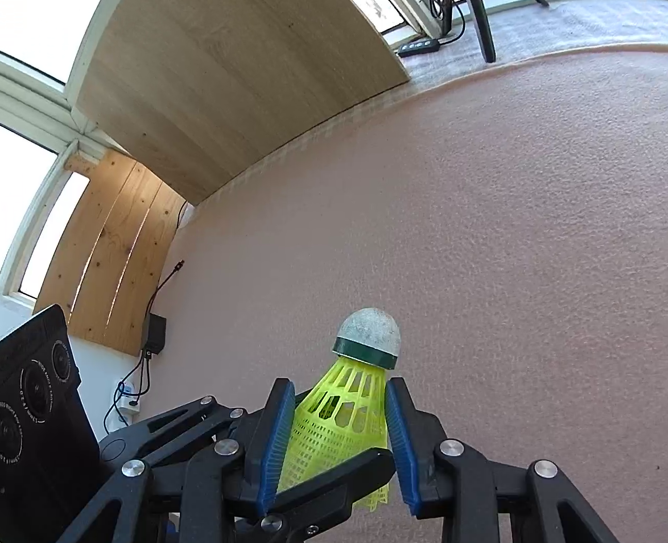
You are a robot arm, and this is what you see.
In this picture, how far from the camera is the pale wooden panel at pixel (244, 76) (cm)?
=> 40.1
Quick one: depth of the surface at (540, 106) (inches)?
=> 8.6
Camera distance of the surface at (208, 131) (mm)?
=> 503
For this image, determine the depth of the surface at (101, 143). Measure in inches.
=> 23.8
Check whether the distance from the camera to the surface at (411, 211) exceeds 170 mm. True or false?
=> true
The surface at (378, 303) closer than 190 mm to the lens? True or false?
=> false
